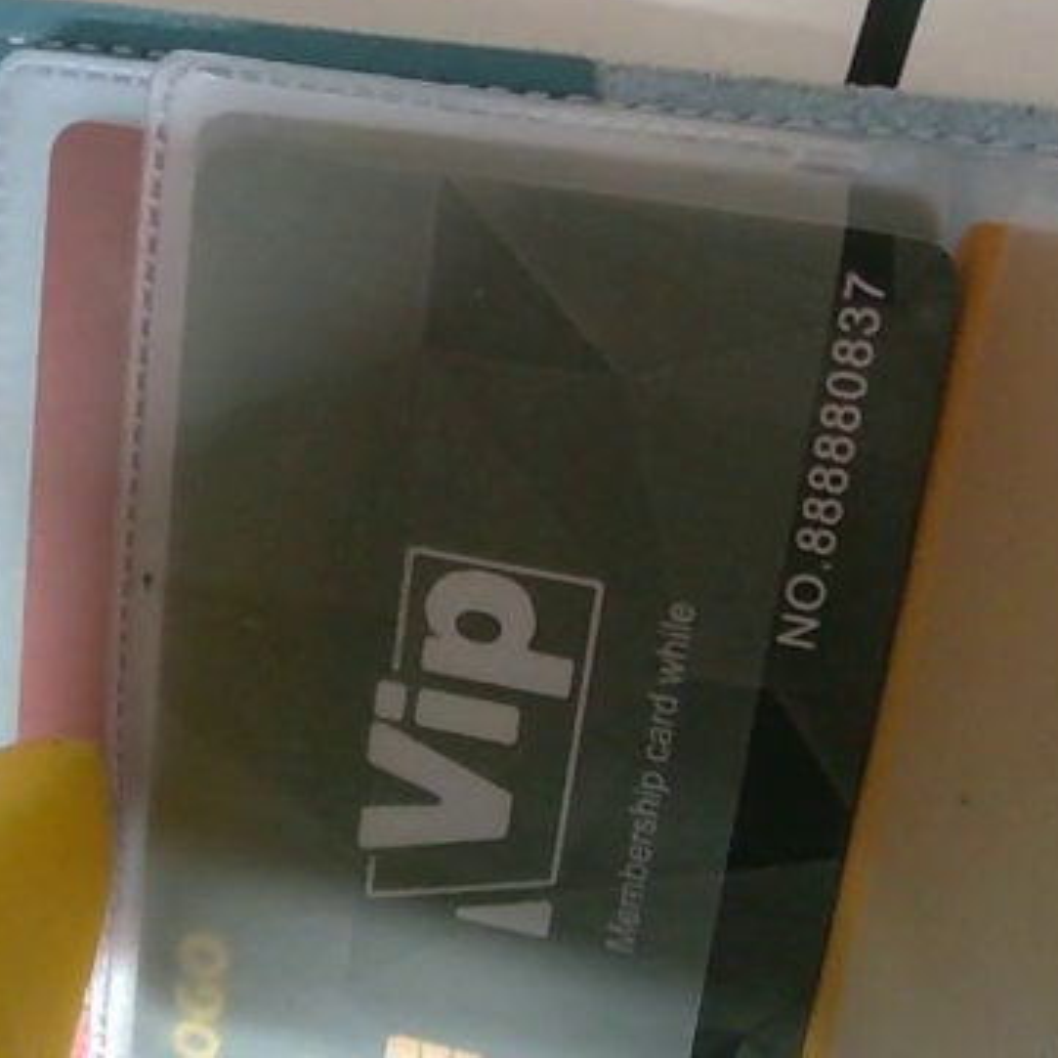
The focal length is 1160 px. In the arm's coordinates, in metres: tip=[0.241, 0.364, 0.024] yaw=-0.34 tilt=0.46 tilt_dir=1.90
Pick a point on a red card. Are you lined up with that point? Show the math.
Red card: at (83, 444)
Where the gripper would land: (517, 794)
Gap right in the picture ≈ -0.036 m
Gap up in the picture ≈ 0.029 m
Picture right, in the arm's axes = (cos(yaw), sin(yaw)) = (cos(-0.34), sin(-0.34)) = (0.943, -0.333)
Picture up, in the arm's axes = (-sin(yaw), cos(yaw)) = (0.333, 0.943)
Move = gap right * picture right + gap up * picture up = -0.036 * (0.943, -0.333) + 0.029 * (0.333, 0.943) = (-0.024, 0.039) m
Goal = tip + move = (0.241, 0.364) + (-0.024, 0.039) = (0.217, 0.403) m
Distance to move = sqrt((-0.024)^2 + 0.039^2) = 0.046 m
Lined up (within 0.02 m)? 0.046 >= 0.02, so no
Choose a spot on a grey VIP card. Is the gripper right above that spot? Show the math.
Grey VIP card: at (523, 619)
Where the gripper would land: (517, 794)
Gap right in the picture ≈ 0.001 m
Gap up in the picture ≈ 0.016 m
Picture right, in the arm's axes = (cos(yaw), sin(yaw)) = (cos(-0.34), sin(-0.34)) = (0.943, -0.333)
Picture up, in the arm's axes = (-sin(yaw), cos(yaw)) = (0.333, 0.943)
Move = gap right * picture right + gap up * picture up = 0.001 * (0.943, -0.333) + 0.016 * (0.333, 0.943) = (0.006, 0.015) m
Goal = tip + move = (0.241, 0.364) + (0.006, 0.015) = (0.247, 0.379) m
Distance to move = sqrt(0.006^2 + 0.015^2) = 0.016 m
Lined up (within 0.02 m)? 0.016 < 0.02, so yes
